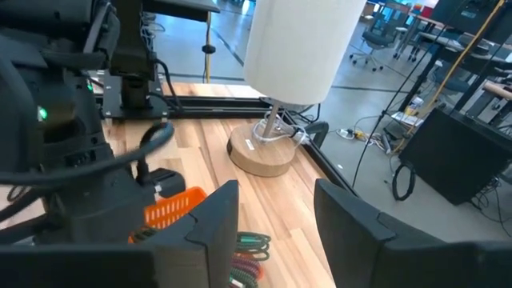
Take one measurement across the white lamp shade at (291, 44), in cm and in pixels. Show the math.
Real size ≈ 14.4 cm
Opposite edges: (250, 37), (343, 54)
Size in pixels = sqrt((343 - 250)^2 + (54 - 37)^2) = 95 px
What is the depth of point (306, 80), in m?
0.394
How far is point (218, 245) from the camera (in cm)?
6.7
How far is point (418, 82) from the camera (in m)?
2.829
